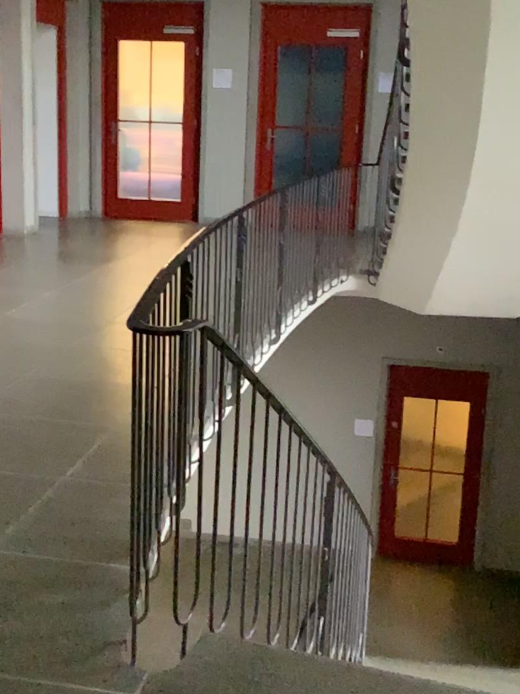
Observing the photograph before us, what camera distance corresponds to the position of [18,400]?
191 inches

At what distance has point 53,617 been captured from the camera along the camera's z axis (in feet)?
9.62

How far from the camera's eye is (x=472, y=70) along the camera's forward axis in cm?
466

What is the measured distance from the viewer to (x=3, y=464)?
405 centimetres

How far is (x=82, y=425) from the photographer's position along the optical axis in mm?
4540

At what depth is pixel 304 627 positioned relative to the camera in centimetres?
400

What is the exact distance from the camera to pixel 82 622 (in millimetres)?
2920
